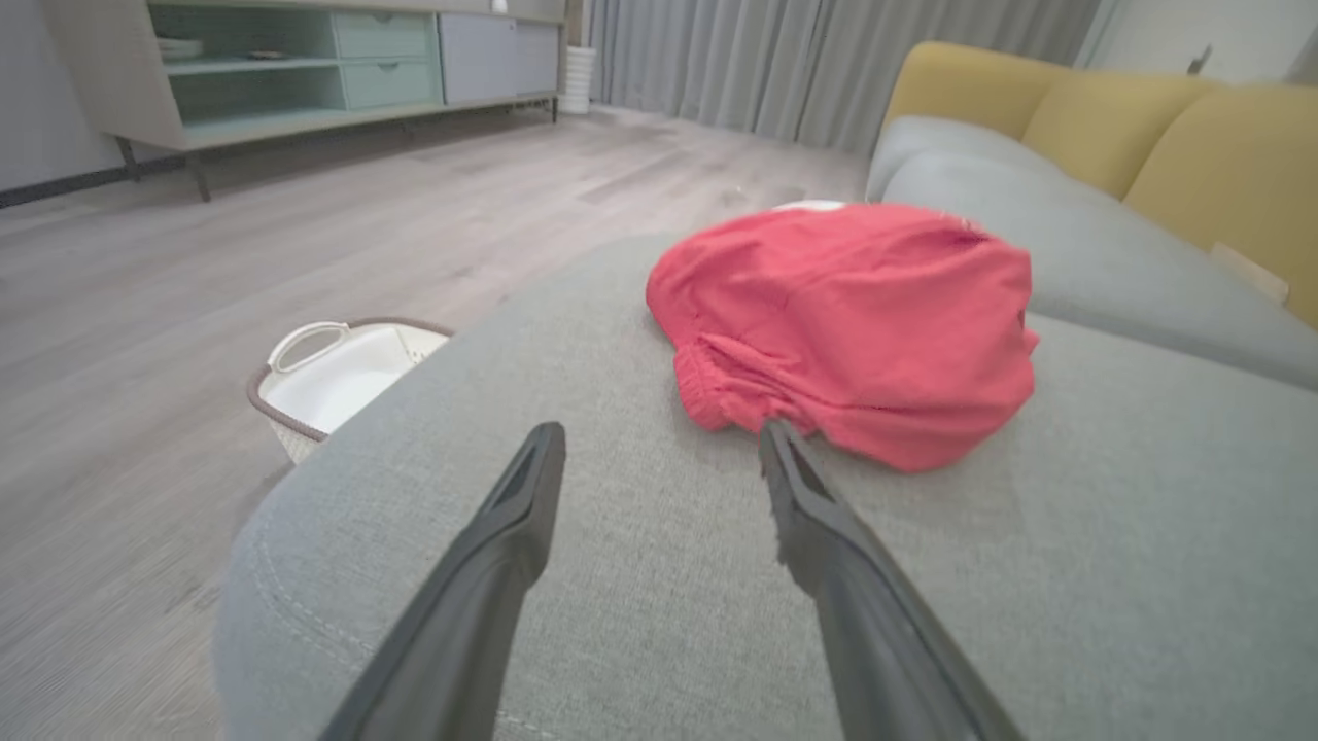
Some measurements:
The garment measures 21.4 cm across.
